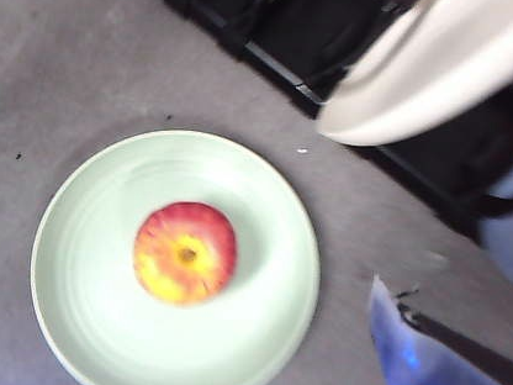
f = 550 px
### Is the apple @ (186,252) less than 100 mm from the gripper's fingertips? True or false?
False

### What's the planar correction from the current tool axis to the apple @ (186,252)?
3 mm to the right; 85 mm down

